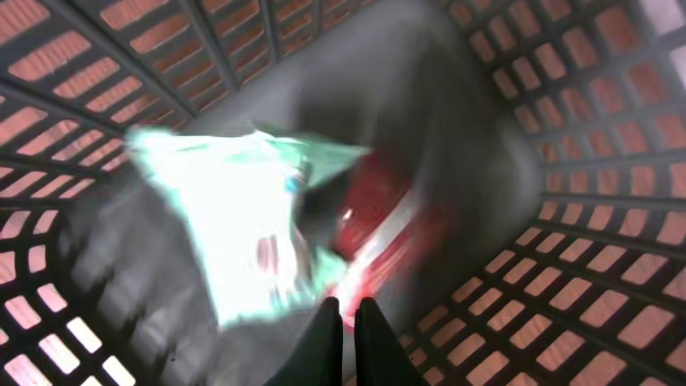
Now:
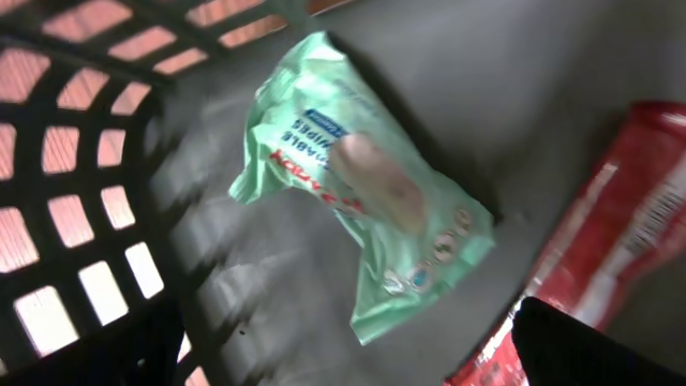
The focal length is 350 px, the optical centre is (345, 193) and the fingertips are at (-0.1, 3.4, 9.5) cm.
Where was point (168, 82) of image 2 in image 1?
[70, 204]
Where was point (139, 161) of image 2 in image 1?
[59, 263]
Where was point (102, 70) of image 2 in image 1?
[26, 209]
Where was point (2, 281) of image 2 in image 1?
out of view
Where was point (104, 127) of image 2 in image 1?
[30, 245]
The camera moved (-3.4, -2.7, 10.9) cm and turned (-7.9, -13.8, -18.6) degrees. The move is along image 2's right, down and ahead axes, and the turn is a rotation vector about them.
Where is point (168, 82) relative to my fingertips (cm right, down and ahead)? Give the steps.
Same point in image 1: (70, 204)
Lens distortion: small, but the shift is too small to rely on once the turn is undone
Estimated depth ~ 16.0 cm
Right of the camera ~ -8.2 cm
Down from the camera ~ -5.2 cm
Offset = (right, down, depth) - fingertips = (-8.2, -5.2, 16.0) - (-0.1, 3.4, 9.5) = (-8.1, -8.6, 6.5) cm
Would closing now pinch that exact spot? no
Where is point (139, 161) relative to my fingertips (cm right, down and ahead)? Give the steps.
Same point in image 1: (59, 263)
Lens distortion: small, but the shift is too small to rely on once the turn is undone
Estimated depth ~ 17.3 cm
Right of the camera = (x - centre x) * depth / focal length = (139 - 345) * 17.3 / 350 = -10.2 cm
Down from the camera = (y - centre y) * depth / focal length = (161 - 193) * 17.3 / 350 = -1.6 cm
Offset = (right, down, depth) - fingertips = (-10.2, -1.6, 17.3) - (-0.1, 3.4, 9.5) = (-10.1, -5.0, 7.8) cm
Would closing now pinch that exact spot? no
